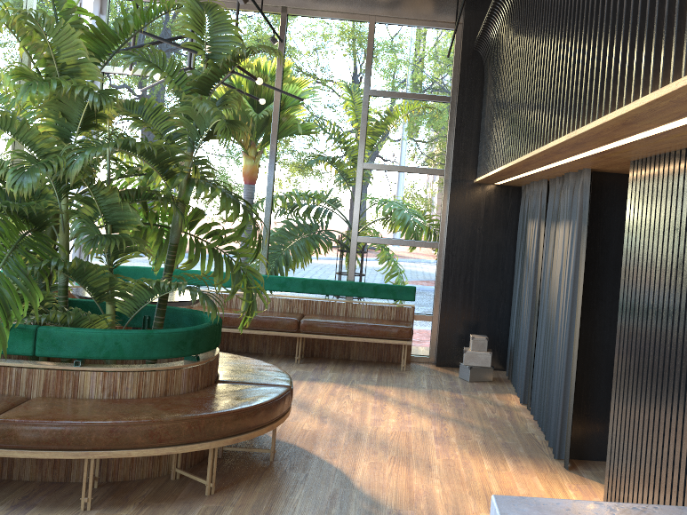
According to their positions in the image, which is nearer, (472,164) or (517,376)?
(517,376)

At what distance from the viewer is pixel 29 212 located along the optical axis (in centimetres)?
503

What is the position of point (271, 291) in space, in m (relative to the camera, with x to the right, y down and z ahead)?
(-0.78, 0.37, 8.91)

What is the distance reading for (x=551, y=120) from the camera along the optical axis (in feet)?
13.8

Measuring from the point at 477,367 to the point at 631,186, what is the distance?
3904 mm

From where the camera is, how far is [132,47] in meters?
6.23

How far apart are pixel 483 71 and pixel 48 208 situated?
4861 millimetres

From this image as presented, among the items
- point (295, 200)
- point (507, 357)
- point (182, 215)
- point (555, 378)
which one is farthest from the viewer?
point (295, 200)

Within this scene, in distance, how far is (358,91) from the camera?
28.6ft

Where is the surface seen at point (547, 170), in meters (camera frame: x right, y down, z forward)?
(1.48, -0.64, 5.61)

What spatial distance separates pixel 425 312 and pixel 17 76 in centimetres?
514

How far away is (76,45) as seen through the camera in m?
5.07

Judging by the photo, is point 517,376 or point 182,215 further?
point 517,376

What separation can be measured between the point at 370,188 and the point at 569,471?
4377 millimetres

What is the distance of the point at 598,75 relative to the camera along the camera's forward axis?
320 centimetres

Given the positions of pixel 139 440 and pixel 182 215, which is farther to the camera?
pixel 182 215

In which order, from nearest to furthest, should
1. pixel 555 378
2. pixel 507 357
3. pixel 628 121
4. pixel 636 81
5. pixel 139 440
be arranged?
pixel 636 81 < pixel 628 121 < pixel 139 440 < pixel 555 378 < pixel 507 357

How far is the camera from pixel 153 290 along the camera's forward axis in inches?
201

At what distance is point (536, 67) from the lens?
16.0 ft

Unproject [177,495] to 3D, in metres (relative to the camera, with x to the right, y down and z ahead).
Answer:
(-0.88, 1.28, 4.51)

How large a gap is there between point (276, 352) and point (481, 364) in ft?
7.43

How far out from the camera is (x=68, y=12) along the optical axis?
5431 millimetres

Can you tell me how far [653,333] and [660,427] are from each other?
18.0 inches
